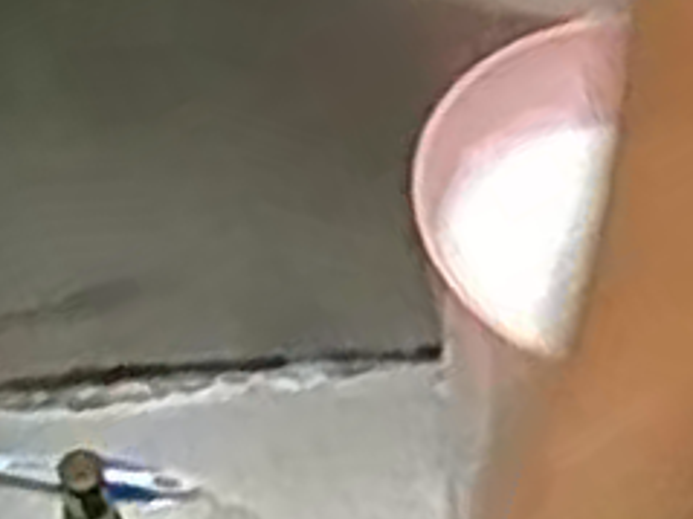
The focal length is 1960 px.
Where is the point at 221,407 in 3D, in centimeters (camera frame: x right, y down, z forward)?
(-5.2, 6.2, 82.3)

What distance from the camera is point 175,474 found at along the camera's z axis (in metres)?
0.80

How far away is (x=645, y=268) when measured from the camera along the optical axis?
16.40 inches

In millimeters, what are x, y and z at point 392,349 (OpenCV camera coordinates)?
(19, 37, 827)

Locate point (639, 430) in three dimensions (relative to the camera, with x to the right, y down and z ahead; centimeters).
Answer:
(6.1, 3.6, 42.6)

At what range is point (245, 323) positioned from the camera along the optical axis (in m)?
0.82

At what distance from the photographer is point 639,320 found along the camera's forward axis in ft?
1.38

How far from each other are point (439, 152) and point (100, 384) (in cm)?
22.2

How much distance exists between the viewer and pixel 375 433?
0.82 m

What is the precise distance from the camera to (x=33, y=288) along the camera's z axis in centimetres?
82.3

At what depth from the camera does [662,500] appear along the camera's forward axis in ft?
1.42

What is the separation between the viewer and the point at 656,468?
429 mm

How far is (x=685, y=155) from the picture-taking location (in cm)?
40.4
